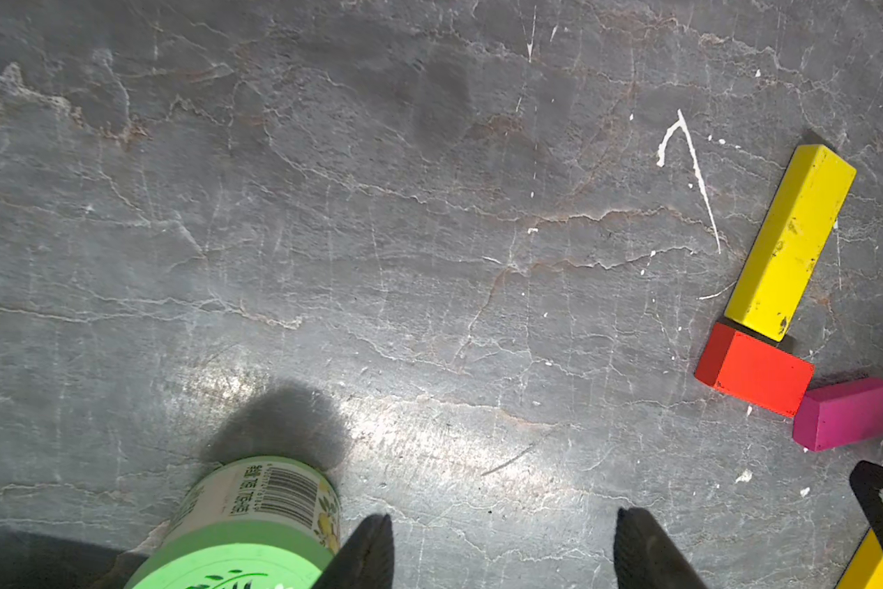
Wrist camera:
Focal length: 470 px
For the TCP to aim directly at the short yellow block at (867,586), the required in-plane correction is 23 centimetres right and 21 centimetres down.
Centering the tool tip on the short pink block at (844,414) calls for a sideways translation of 19 centimetres right.
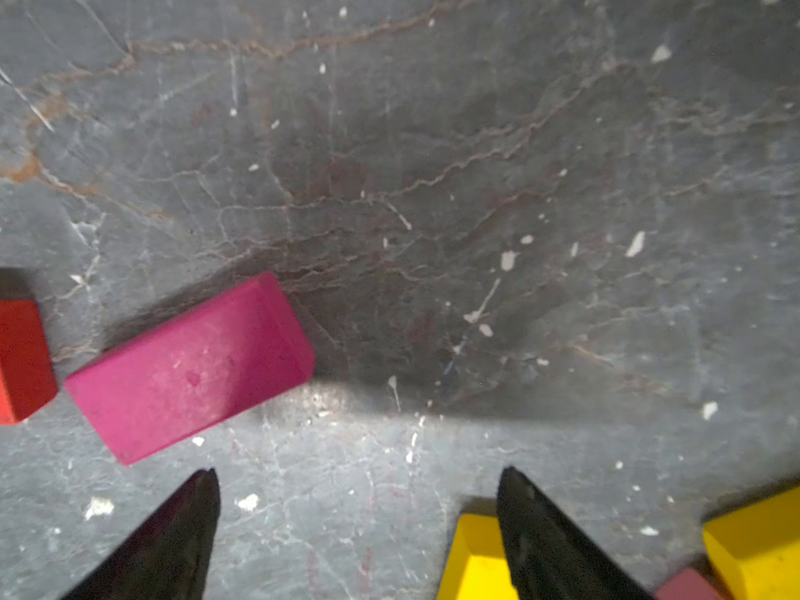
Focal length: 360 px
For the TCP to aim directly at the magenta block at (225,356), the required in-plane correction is 4 centimetres left and 3 centimetres up.
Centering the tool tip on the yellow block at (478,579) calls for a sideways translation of 4 centimetres right.
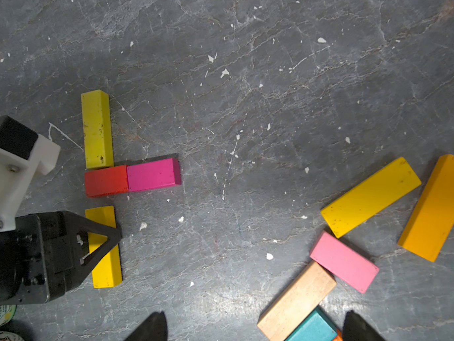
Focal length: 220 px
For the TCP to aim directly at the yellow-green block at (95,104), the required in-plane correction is 20 centimetres left and 6 centimetres up.
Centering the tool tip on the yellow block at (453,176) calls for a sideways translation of 18 centimetres right.
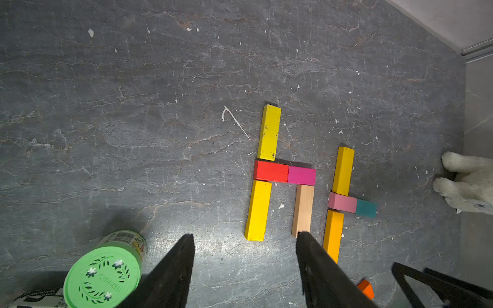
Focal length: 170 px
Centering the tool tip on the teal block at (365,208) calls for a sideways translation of 25 centimetres right.
